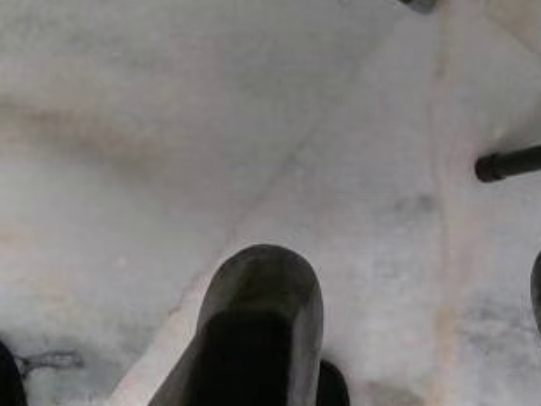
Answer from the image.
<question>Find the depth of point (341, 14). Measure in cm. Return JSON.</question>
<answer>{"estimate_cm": 66.4}</answer>
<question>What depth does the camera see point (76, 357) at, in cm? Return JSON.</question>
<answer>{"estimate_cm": 65.2}</answer>
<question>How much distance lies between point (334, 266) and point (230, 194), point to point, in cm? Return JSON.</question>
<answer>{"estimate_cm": 11.5}</answer>
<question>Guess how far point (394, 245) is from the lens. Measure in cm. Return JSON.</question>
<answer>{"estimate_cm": 63.9}</answer>
